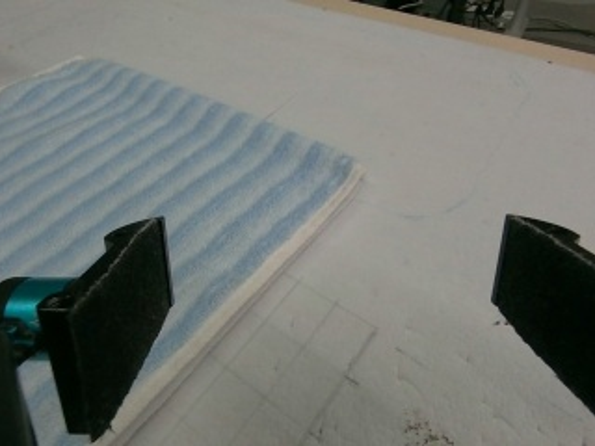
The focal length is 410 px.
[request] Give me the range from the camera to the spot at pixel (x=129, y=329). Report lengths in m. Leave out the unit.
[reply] 0.081
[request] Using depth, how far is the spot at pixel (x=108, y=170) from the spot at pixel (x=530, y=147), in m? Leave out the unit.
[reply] 0.248
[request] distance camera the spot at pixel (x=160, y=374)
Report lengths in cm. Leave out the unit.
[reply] 15.5
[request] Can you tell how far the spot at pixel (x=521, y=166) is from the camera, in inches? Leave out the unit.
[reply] 8.9
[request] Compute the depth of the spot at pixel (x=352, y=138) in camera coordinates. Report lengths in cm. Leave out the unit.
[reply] 24.9
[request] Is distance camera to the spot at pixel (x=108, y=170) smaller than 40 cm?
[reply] yes
